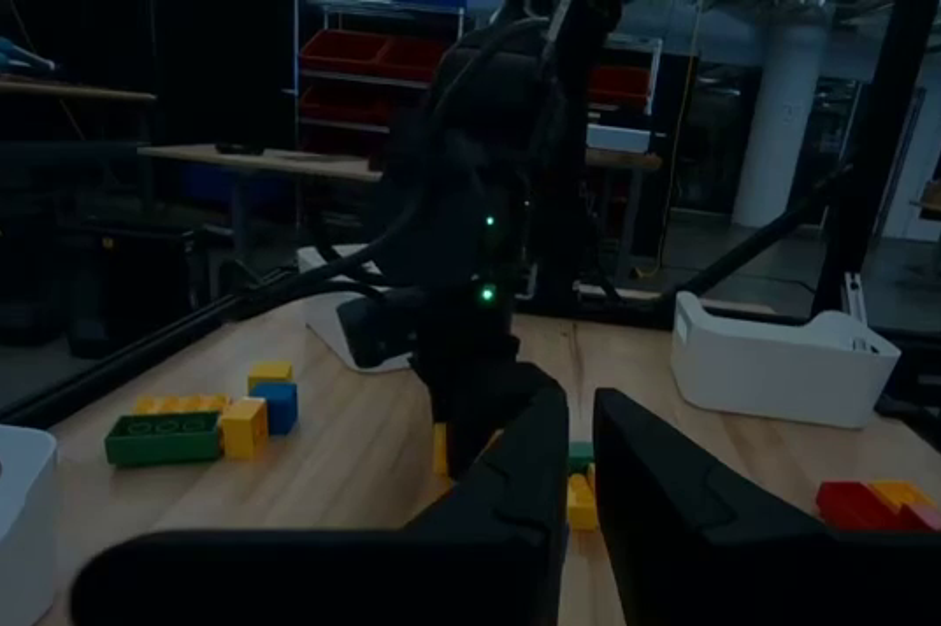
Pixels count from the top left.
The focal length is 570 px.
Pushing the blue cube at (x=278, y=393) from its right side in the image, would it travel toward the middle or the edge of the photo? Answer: the edge
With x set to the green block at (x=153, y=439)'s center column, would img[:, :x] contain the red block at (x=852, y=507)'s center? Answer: no
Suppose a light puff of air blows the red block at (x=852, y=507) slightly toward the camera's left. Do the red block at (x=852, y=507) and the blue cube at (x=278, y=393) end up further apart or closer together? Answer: closer together
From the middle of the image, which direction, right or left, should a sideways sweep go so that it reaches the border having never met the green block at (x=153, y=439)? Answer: right
